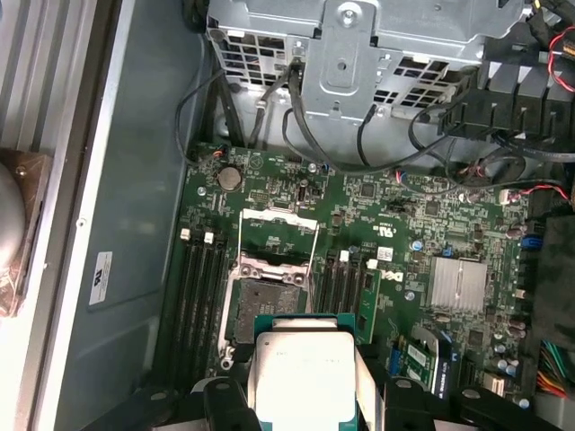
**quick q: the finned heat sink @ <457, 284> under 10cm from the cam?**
No

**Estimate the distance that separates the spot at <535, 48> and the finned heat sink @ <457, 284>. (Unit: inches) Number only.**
7.2

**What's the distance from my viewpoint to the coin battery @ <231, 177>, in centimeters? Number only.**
31.4

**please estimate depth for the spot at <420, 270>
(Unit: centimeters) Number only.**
31.0

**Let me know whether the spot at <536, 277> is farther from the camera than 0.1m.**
Yes

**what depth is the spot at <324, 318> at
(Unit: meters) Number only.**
0.161

